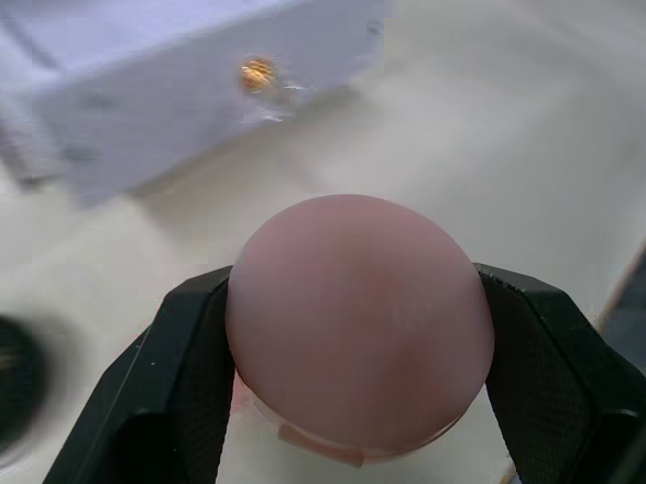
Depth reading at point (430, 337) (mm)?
78 millimeters
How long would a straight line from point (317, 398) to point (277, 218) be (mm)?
38 millimeters
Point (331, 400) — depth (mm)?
73 millimeters
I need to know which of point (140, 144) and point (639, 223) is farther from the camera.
point (639, 223)
